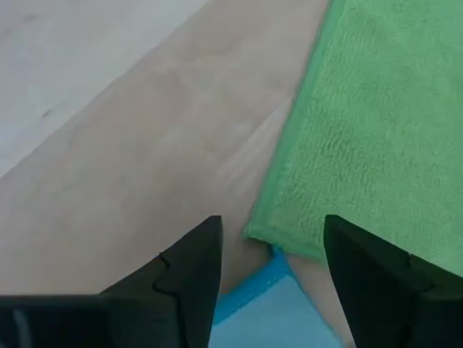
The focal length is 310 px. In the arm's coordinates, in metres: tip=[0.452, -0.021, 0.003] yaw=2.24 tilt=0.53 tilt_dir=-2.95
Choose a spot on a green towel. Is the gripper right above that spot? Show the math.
Green towel: at (414, 150)
Where the gripper would land: (270, 230)
Offset right in the picture ≈ 0.063 m
Offset up in the picture ≈ 0.033 m
Picture right, in the arm's axes = (cos(yaw), sin(yaw)) = (cos(2.24), sin(2.24)) = (-0.620, 0.784)
Picture up, in the arm's axes = (-sin(yaw), cos(yaw)) = (-0.784, -0.620)
Move = offset right · picture right + offset up · picture up = 0.063 · (-0.620, 0.784) + 0.033 · (-0.784, -0.620) = (-0.065, 0.029) m
New position = tip + move = (0.452, -0.021) + (-0.065, 0.029) = (0.387, 0.008) m
Distance to move = √((-0.065)² + 0.029²) = 0.071 m
Lined up (within 0.02 m)? 0.071 ≥ 0.02, so no
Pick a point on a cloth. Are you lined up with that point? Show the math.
Cloth: at (266, 315)
Where the gripper would land: (270, 230)
Offset right in the picture ≈ -0.005 m
Offset up in the picture ≈ -0.027 m
Picture right, in the arm's axes = (cos(yaw), sin(yaw)) = (cos(2.24), sin(2.24)) = (-0.620, 0.784)
Picture up, in the arm's axes = (-sin(yaw), cos(yaw)) = (-0.784, -0.620)
Move = offset right · picture right + offset up · picture up = -0.005 · (-0.620, 0.784) + (-0.027) · (-0.784, -0.620) = (0.024, 0.013) m
New position = tip + move = (0.452, -0.021) + (0.024, 0.013) = (0.476, -0.008) m
Distance to move = √(0.024² + 0.013²) = 0.027 m
Lined up (within 0.02 m)? 0.027 ≥ 0.02, so no
